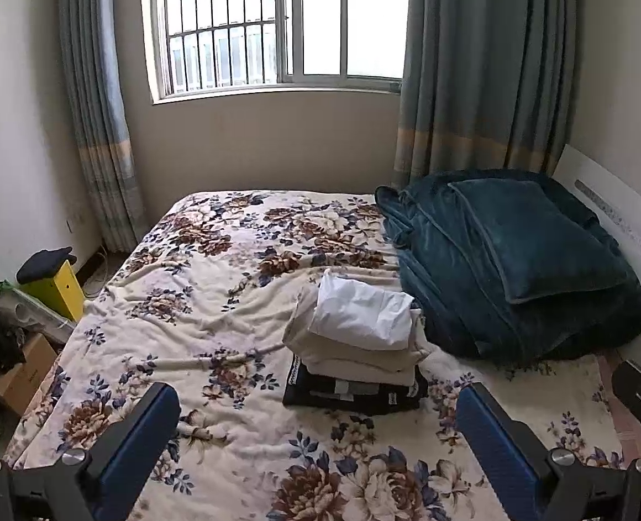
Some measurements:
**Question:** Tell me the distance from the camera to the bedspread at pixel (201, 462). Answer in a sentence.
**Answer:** The estimated depth of the bedspread at pixel (201, 462) from the camera is 21.0 inches.

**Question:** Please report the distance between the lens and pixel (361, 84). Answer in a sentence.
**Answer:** Relative to the camera, pixel (361, 84) sits at a depth of 65.7 inches.

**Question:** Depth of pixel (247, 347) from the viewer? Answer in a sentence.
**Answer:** The camera sees pixel (247, 347) at a depth of 30.4 inches.

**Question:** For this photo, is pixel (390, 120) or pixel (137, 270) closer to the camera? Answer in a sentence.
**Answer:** Of pixel (390, 120) and pixel (137, 270), nearest the camera position is pixel (137, 270).

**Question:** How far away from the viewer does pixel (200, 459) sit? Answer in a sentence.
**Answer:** From the viewpoint of this photo, pixel (200, 459) is 21.1 inches away.

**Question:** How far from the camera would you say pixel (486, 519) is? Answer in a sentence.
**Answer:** The depth of pixel (486, 519) is 16.9 inches.

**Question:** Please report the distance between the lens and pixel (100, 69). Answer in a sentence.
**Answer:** Along the camera's viewing axis, pixel (100, 69) is 50.3 inches out.

